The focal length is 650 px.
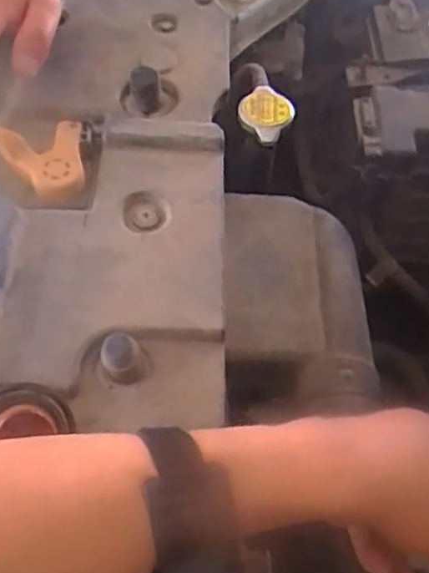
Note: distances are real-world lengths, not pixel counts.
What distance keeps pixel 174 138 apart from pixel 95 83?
86mm

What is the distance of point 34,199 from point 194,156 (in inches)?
4.60

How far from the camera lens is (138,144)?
465 mm

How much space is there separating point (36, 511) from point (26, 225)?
21.1 centimetres

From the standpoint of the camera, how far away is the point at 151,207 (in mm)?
442

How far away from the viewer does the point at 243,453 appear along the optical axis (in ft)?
0.95

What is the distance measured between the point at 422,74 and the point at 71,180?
1.248 ft

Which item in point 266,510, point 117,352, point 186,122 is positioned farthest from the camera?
point 186,122

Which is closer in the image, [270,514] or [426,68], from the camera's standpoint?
[270,514]

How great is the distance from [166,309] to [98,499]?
0.15m

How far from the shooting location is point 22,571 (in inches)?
10.03

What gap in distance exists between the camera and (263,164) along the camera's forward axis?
568 mm

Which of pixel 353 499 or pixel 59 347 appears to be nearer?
pixel 353 499

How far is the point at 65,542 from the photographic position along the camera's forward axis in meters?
0.26

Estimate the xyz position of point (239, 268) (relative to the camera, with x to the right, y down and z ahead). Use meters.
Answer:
(0.018, -0.013, 0.463)

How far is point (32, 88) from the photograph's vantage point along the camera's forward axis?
48.6 cm

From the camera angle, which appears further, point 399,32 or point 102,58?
point 399,32

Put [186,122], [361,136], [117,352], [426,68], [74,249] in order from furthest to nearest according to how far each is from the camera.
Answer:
[426,68] → [361,136] → [186,122] → [74,249] → [117,352]

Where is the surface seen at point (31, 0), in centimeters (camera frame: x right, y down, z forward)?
(-13.7, -21.5, 47.4)

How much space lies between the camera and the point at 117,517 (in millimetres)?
268

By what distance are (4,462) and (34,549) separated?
0.04 metres

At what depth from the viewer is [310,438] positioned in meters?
0.29

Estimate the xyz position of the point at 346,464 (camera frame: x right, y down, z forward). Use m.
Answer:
(0.058, 0.078, 0.289)
